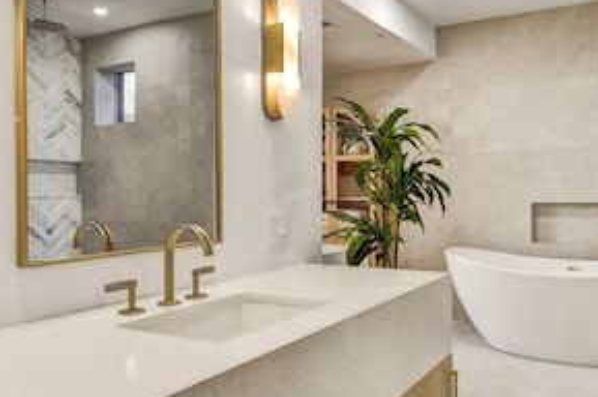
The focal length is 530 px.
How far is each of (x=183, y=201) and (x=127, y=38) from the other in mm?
529

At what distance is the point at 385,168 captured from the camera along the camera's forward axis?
2586mm

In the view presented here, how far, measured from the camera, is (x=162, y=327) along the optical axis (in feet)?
4.94

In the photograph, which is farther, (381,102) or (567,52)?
(381,102)

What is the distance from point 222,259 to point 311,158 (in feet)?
2.21

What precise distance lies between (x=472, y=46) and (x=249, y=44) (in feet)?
10.2

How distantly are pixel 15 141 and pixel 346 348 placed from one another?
942mm

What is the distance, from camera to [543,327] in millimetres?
3355

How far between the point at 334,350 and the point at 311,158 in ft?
4.22

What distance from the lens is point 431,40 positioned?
464cm

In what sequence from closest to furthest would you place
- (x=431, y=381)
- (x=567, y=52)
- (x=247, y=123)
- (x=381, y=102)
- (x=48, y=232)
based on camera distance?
(x=48, y=232)
(x=431, y=381)
(x=247, y=123)
(x=567, y=52)
(x=381, y=102)

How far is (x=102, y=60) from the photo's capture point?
162 cm

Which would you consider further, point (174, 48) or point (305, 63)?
point (305, 63)

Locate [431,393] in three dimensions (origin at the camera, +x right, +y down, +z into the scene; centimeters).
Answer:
(46, 66, 176)

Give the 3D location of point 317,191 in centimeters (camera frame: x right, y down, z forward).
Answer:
(11, -4, 243)

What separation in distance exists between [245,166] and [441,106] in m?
3.11

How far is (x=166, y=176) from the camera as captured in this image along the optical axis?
1775 mm

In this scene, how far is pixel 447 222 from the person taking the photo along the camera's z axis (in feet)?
15.2

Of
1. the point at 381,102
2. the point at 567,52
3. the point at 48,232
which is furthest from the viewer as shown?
the point at 381,102

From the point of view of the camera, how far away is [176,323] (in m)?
1.54

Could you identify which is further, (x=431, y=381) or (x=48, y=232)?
(x=431, y=381)

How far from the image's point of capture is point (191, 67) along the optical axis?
1851 millimetres

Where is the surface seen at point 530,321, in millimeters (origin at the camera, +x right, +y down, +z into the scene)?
(1590, 836, 3387)
